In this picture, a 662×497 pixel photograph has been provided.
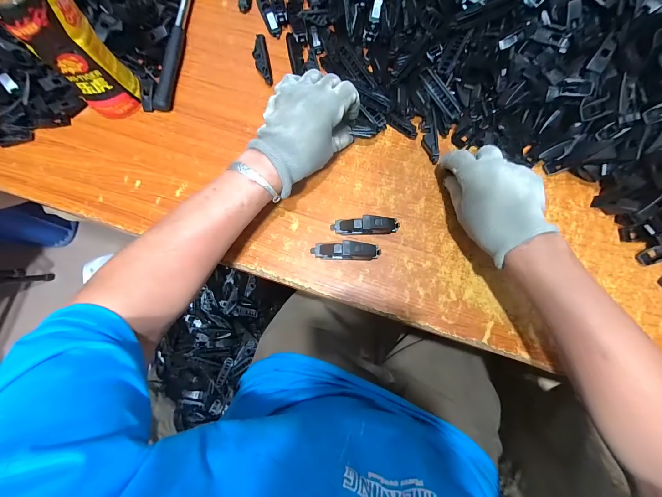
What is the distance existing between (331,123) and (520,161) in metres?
0.258

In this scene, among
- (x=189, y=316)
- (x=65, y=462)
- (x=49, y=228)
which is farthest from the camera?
(x=49, y=228)

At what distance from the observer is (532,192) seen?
0.932 feet

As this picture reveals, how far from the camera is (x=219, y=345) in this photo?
0.691m

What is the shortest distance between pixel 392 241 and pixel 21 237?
3.760 ft

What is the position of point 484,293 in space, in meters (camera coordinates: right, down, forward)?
(0.182, 0.053, 0.339)

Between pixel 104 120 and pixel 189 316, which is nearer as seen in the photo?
pixel 104 120

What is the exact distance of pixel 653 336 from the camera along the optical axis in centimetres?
32.7

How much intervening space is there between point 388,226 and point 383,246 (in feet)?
0.082

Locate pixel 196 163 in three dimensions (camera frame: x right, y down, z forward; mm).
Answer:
(-180, -114, 385)

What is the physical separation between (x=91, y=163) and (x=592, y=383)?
0.606 m

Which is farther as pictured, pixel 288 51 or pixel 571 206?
pixel 288 51

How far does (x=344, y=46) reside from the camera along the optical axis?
381 mm

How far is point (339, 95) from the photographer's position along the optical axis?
0.299 metres

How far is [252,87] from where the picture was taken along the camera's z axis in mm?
416

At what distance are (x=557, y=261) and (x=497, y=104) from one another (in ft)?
0.723

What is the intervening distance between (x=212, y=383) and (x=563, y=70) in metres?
0.858

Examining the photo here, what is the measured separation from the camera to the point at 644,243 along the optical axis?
348 mm

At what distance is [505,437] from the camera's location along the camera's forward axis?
478 millimetres

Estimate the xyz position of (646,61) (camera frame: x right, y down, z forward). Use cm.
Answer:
(34.0, -20.1, 30.9)

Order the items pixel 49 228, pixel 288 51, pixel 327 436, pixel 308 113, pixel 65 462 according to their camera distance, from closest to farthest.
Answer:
pixel 65 462, pixel 327 436, pixel 308 113, pixel 288 51, pixel 49 228

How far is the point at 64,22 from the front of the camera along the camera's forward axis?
28.9cm
